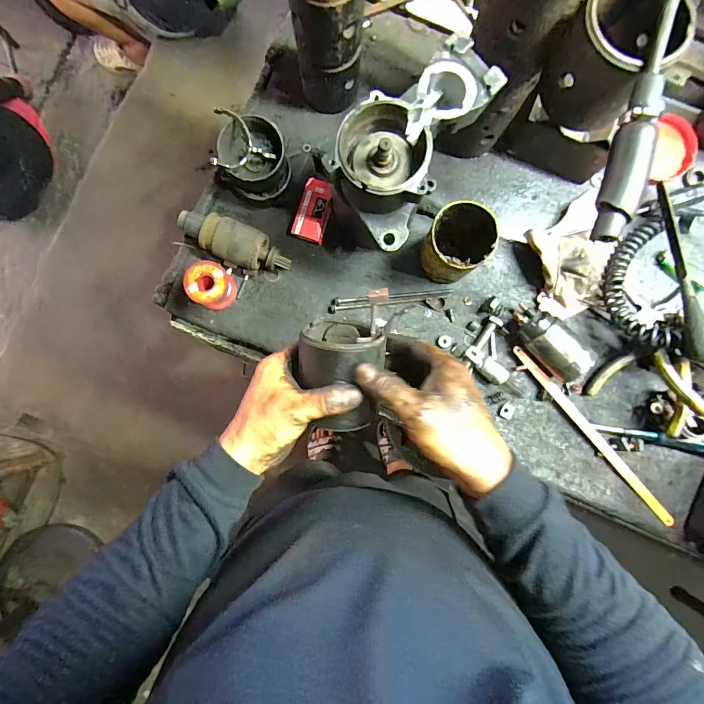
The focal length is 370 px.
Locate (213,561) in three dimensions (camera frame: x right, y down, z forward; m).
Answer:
(-0.112, 0.170, 0.302)

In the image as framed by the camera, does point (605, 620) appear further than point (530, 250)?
No

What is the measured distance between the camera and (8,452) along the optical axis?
1004 mm

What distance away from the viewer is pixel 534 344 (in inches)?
18.78

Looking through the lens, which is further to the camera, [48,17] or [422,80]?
[48,17]

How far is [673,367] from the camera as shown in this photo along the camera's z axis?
45.0cm

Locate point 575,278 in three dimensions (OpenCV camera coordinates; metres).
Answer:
(0.292, -0.095, 0.487)

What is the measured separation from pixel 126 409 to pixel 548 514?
4.156 ft

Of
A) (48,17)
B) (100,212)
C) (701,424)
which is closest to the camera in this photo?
(701,424)

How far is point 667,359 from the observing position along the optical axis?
455 millimetres

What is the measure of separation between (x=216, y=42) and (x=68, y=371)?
1238mm

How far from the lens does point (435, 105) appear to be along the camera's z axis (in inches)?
14.76

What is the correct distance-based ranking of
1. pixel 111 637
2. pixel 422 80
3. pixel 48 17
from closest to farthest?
pixel 111 637 → pixel 422 80 → pixel 48 17

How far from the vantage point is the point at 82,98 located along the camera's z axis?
4.960ft

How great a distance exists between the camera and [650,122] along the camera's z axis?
0.277 metres

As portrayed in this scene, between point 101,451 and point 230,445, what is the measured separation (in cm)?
109.9

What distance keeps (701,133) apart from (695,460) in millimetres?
425

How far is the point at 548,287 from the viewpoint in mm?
488

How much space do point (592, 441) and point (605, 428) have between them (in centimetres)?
2.4

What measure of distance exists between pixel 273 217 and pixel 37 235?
4.585 ft

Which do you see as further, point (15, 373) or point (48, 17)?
point (48, 17)

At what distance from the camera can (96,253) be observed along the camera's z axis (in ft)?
3.856

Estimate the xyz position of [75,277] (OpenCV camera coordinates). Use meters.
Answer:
(-0.879, -0.237, 1.184)
